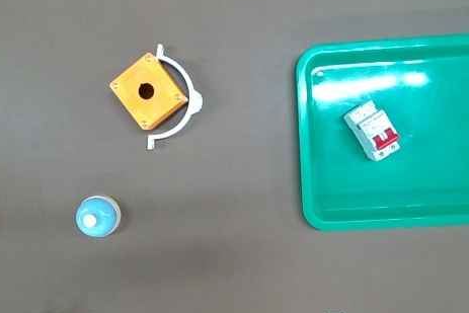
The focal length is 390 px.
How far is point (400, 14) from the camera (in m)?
0.552
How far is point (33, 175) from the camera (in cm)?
60.9
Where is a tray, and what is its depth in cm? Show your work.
Position in the image: (460, 96)
Edges: (417, 37), (427, 224)
Size in the image = √((427 - 417)² + (224 - 37)²) = 187 px
Real size ≈ 26.2 cm
Distance from the camera = focal length × real size / size in the image = 390 × 26.2 / 187 = 54.6 cm
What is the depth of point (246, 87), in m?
0.576
